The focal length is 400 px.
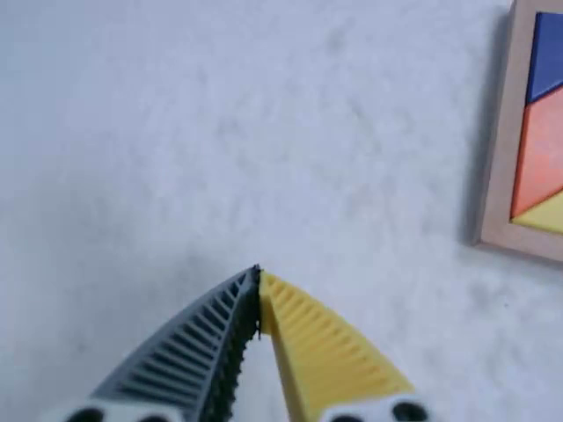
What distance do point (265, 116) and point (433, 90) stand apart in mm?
78

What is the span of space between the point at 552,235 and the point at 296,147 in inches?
4.23

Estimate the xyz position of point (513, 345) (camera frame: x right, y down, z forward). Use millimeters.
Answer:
(84, 48, 145)

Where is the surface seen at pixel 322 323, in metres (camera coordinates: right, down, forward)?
(0.011, 0.029, 0.103)

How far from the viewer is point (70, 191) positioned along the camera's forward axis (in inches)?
7.55

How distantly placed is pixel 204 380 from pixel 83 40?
212mm

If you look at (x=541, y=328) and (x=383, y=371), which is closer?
(x=383, y=371)

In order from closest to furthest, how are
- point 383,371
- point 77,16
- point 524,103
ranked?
point 383,371
point 524,103
point 77,16

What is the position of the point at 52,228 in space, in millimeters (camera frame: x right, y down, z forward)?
(-107, 8, 187)

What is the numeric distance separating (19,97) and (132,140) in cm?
7.6

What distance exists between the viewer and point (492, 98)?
0.577 feet

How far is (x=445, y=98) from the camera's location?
179 millimetres

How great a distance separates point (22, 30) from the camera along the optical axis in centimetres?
23.2

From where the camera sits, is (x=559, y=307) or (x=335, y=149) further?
(x=335, y=149)

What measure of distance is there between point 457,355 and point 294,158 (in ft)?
0.337

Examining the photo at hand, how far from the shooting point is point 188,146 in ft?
0.623

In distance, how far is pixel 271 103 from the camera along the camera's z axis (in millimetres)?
191

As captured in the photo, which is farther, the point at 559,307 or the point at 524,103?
the point at 524,103

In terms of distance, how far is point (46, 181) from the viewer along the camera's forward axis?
196mm

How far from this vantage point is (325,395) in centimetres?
8.2

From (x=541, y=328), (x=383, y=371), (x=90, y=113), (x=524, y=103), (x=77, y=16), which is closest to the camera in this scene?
(x=383, y=371)

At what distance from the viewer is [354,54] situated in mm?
193

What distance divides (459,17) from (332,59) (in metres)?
0.063
